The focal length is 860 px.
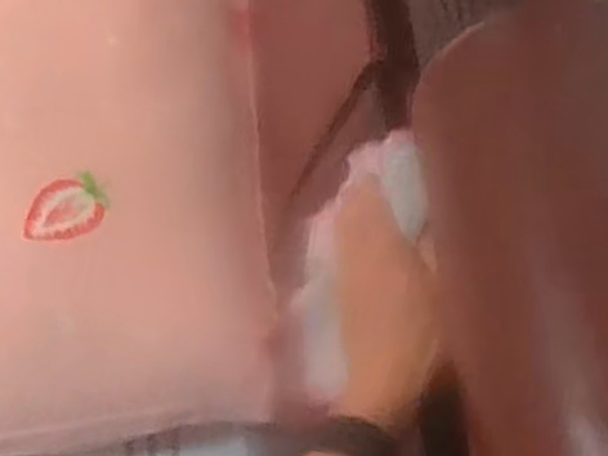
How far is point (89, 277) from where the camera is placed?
80.6 centimetres

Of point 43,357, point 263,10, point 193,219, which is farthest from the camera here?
point 263,10

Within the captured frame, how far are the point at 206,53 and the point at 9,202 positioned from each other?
0.886ft

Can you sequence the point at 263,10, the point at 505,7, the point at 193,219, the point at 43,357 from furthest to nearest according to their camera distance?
the point at 263,10 > the point at 193,219 > the point at 43,357 > the point at 505,7

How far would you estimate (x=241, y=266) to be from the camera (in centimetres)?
84.0

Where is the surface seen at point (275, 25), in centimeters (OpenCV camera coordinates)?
(-3.4, -22.5, 97.3)

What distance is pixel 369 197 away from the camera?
55.1 cm

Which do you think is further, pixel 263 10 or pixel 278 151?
pixel 263 10

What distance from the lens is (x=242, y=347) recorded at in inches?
32.27

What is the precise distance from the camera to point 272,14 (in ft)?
3.217

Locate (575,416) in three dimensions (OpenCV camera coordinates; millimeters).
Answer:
(112, 79, 365)

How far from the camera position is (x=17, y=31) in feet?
3.039

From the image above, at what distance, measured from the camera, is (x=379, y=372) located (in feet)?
1.527

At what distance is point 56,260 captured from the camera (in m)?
0.804

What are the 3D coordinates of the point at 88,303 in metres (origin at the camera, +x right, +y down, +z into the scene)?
(-0.203, 0.071, 0.798)

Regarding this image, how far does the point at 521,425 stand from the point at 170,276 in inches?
19.77

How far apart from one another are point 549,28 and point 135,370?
515mm

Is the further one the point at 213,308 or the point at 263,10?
the point at 263,10

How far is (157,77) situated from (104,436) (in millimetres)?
376

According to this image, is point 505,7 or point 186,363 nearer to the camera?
point 505,7

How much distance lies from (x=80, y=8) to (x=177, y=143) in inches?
7.92

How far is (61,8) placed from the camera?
0.941 meters

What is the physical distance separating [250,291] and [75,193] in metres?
0.196
